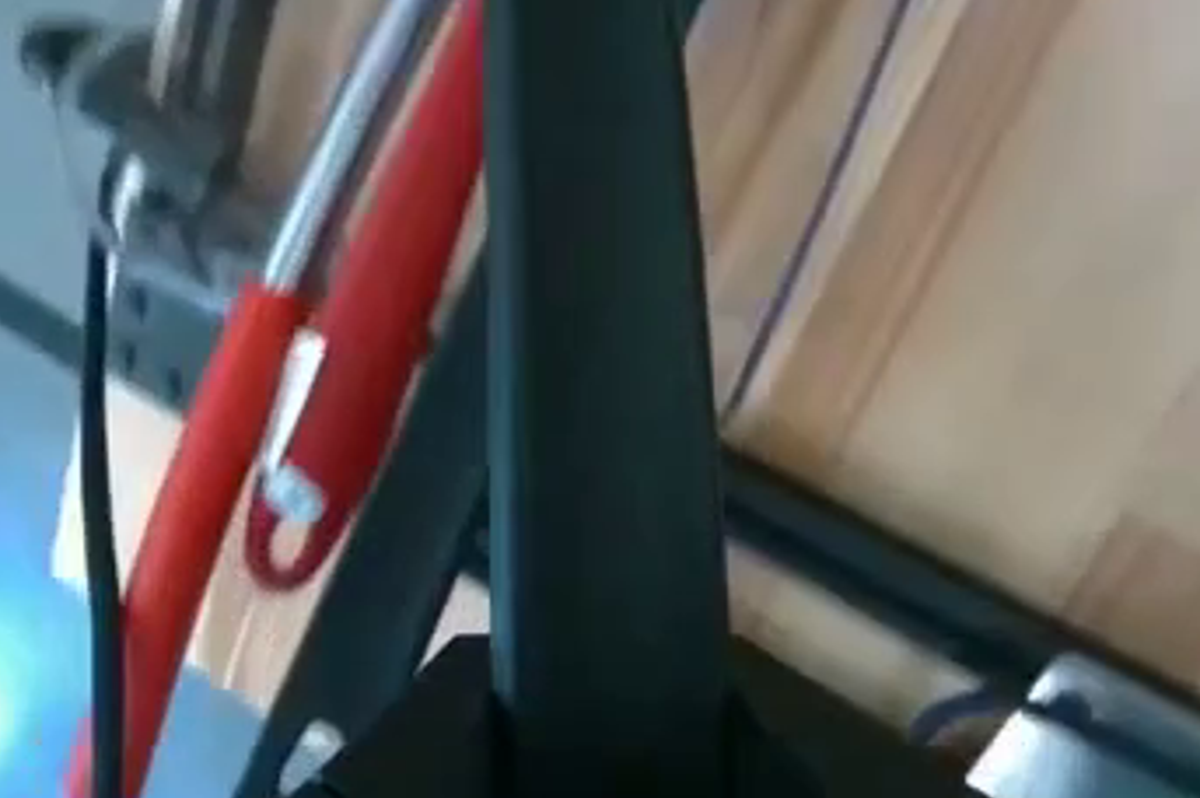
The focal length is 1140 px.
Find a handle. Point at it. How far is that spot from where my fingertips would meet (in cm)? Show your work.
Where the fingertips would meet: pixel (604, 687), depth ~ 11.0 cm
Handle: pixel (400, 246), depth ~ 22.1 cm
Forward = object depth - fingertip depth = 22.1 - 11.0 = 11.1 cm
Right of the fingertips ~ -2.9 cm
Down from the fingertips ~ -6.6 cm
Total distance = sqrt(forward**2 + right**2 + down**2) = sqrt(11.1**2 + (-2.9)**2 + (-6.6)**2) = 13.2 cm
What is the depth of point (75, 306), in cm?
152.4
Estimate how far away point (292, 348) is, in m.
0.234
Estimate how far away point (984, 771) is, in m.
0.291
